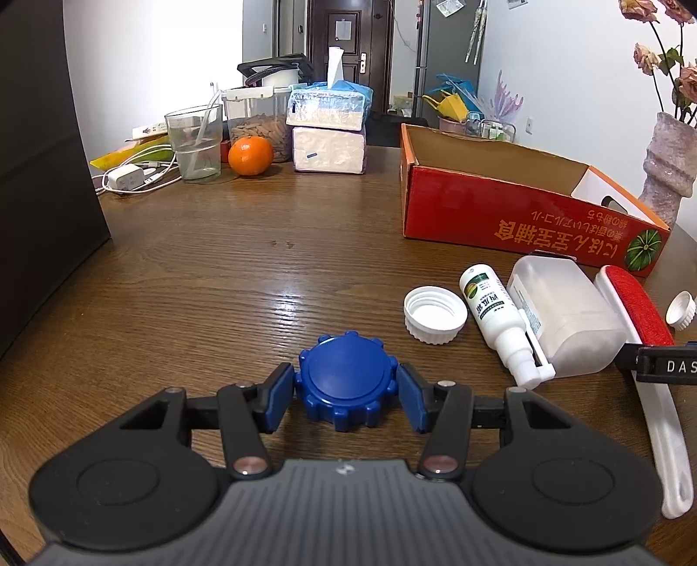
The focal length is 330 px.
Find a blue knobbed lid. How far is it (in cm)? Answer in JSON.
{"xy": [346, 376], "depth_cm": 14.7}
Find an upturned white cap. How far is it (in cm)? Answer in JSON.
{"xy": [434, 314], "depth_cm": 20.2}
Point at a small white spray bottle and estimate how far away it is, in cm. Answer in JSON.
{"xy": [494, 317], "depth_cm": 18.4}
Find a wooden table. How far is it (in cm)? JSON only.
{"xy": [217, 270], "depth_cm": 25.3}
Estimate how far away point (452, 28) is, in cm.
205.0
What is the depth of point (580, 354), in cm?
15.9
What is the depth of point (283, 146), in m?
0.456
